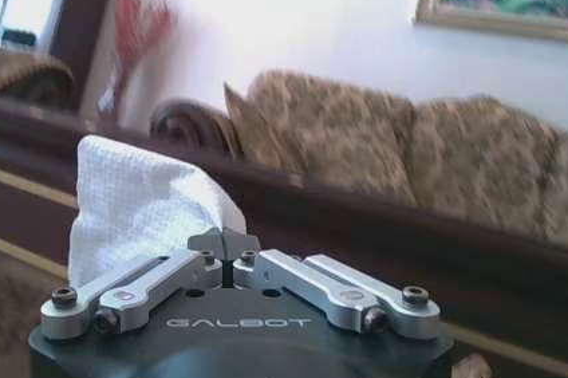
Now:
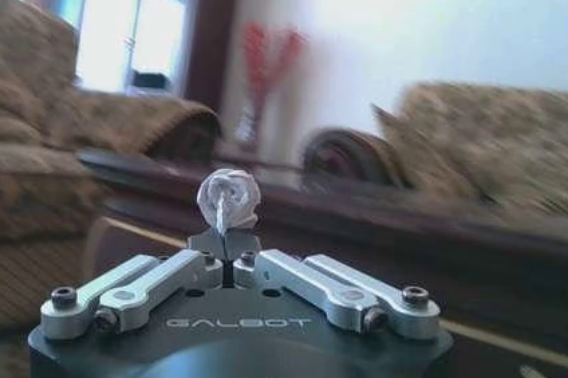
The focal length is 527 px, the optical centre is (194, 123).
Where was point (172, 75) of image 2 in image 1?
[40, 34]
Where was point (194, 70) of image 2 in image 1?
[62, 31]
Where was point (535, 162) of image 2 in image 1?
[352, 150]
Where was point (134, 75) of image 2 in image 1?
[4, 30]
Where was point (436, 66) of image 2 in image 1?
[289, 58]
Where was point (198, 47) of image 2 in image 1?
[70, 9]
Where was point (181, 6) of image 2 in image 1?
out of view
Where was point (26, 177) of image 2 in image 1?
out of view
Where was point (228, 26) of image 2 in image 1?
out of view
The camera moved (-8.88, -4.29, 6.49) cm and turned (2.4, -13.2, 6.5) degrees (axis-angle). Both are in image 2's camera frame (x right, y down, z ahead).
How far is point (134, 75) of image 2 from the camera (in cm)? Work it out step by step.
Match in image 1: (4, 30)
Lens distortion: small
Corrected for the turn = (4, 30) rotated by (-2.4, 13.2, -6.5) degrees = (126, 71)
Parallax in x = 126 - 134 = -8 px, too small to triangulate
Depth ≈ 324.6 cm
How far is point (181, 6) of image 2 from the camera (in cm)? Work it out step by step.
Match in image 1: out of view, so can't triangulate
Depth ≈ 303.6 cm
